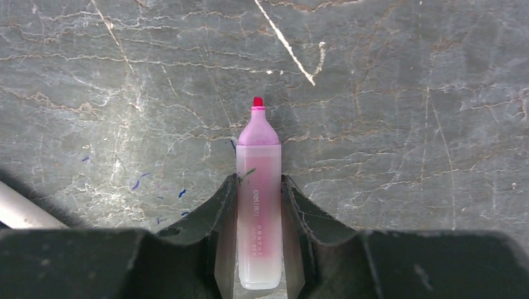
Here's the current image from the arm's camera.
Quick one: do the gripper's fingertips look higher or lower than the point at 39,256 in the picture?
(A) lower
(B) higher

B

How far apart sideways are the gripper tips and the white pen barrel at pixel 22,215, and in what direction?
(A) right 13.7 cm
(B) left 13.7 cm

B

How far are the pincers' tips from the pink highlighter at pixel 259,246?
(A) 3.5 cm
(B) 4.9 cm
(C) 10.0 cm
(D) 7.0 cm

A

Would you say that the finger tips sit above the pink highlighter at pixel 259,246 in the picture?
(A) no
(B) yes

B

